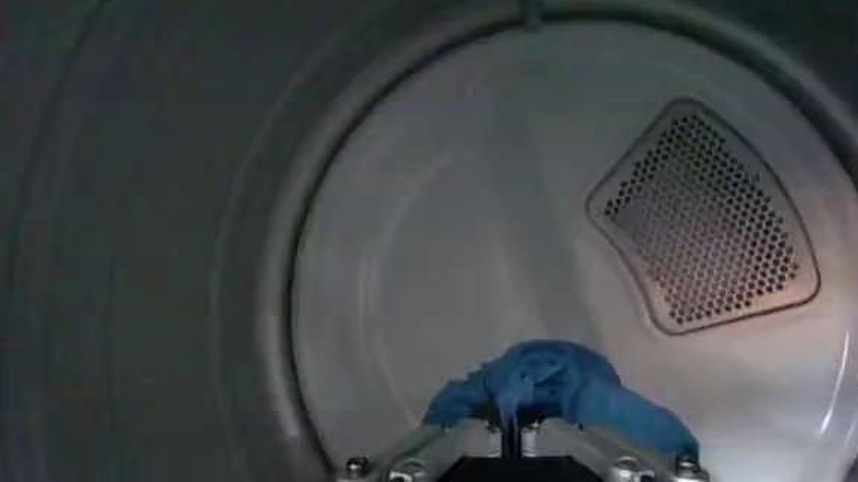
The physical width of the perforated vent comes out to 16.7 centimeters.
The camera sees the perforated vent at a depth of 49.5 centimeters.
